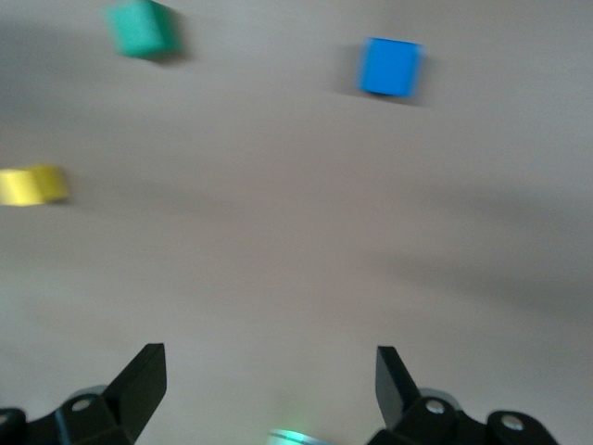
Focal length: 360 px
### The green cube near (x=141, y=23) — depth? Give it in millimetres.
392

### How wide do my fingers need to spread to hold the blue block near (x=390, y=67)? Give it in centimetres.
5.4

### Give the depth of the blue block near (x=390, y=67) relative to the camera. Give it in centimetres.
35.2

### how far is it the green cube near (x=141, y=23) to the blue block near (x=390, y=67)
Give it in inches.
10.8

